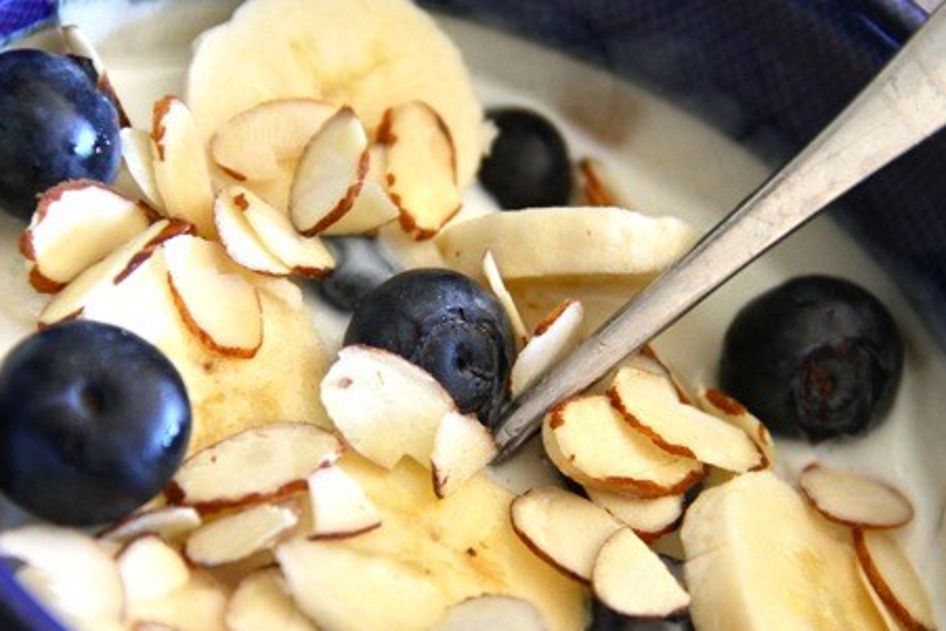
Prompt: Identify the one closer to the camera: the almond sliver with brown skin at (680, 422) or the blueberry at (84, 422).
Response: The blueberry.

